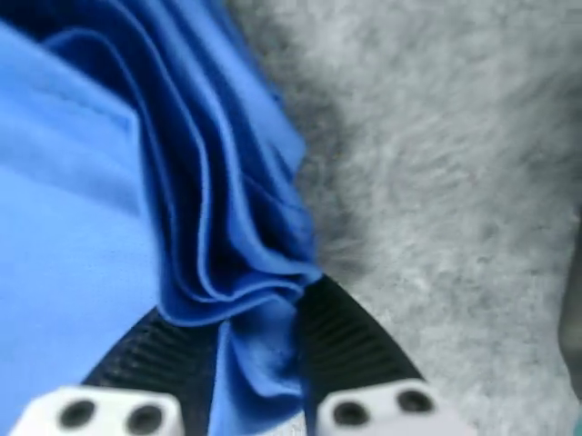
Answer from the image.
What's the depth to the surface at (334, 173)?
3.9 inches

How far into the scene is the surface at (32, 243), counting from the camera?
4.4 inches

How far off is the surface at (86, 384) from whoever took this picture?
3.1 inches

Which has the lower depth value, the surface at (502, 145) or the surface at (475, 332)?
the surface at (502, 145)

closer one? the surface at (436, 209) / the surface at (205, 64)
the surface at (205, 64)

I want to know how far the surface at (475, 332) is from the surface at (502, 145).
2.4 inches

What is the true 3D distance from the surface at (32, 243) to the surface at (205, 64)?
2.8 inches

